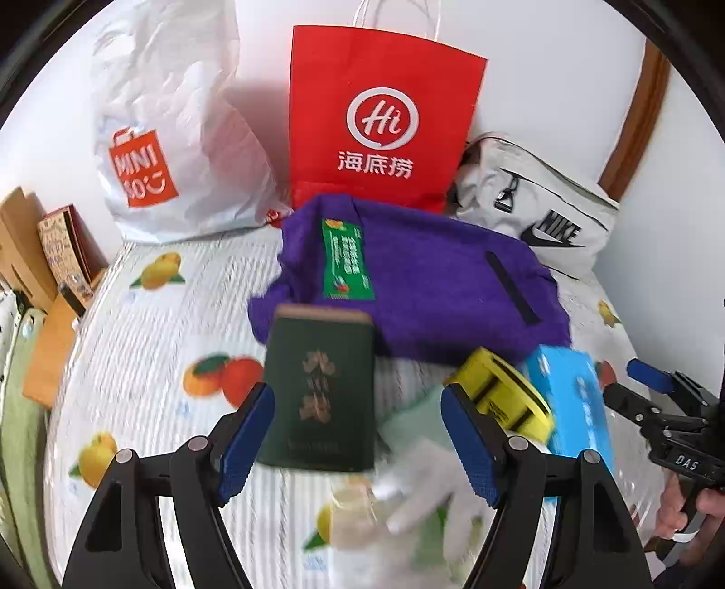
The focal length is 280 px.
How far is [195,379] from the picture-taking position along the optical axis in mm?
222

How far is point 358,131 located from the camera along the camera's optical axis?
0.283 meters

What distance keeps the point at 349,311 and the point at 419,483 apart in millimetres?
148

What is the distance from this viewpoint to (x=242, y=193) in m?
0.295

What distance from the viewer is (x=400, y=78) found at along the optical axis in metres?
0.225

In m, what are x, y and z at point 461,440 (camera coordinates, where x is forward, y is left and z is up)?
(0.087, -0.037, -0.045)

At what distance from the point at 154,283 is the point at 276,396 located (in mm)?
241

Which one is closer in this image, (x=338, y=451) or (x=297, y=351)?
(x=338, y=451)

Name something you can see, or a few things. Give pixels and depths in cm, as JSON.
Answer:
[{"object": "folded purple towel", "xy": [431, 281], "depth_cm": 32.9}, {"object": "red paper bag", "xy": [381, 118], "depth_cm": 26.8}, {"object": "fruit-print cloth", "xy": [159, 340], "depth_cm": 23.6}, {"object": "dark green box", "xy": [322, 390], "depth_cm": 17.5}, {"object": "black strap", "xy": [512, 288], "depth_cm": 35.0}, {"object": "green sachet", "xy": [347, 261], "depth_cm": 32.2}]

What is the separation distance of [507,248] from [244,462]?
1.411 feet

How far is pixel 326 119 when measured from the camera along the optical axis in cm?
27.0

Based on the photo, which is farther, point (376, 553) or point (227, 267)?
point (227, 267)

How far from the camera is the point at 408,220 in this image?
36.8 cm

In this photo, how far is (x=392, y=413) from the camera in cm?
23.5

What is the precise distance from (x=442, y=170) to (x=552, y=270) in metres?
0.276

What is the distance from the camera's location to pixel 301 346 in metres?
0.191

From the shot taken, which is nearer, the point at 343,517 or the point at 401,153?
the point at 343,517

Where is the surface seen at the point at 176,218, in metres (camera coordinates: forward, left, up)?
(0.265, 0.215, 0.115)
